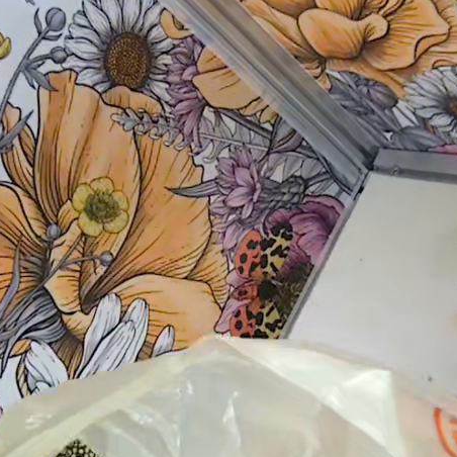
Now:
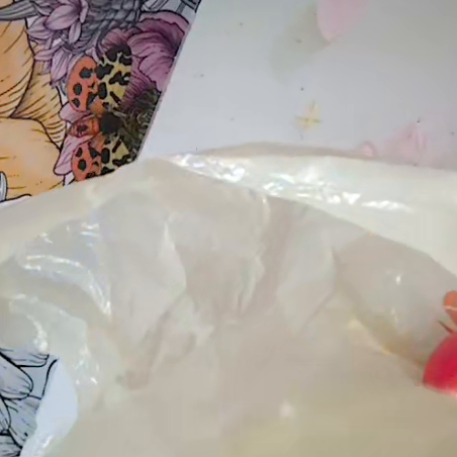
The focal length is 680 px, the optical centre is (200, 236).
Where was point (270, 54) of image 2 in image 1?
[430, 250]
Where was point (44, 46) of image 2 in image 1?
[221, 219]
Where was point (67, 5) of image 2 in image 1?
[244, 187]
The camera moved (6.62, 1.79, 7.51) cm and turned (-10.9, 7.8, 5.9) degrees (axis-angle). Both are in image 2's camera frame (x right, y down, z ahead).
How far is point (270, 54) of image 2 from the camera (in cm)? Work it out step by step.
In image 1: (430, 250)
Lens distortion: small, but non-square pixels can throw off triangulation
Depth ≈ 62.2 cm
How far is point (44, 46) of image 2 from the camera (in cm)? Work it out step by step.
In image 1: (221, 219)
Lens distortion: small, but non-square pixels can throw off triangulation
Depth ≈ 68.9 cm
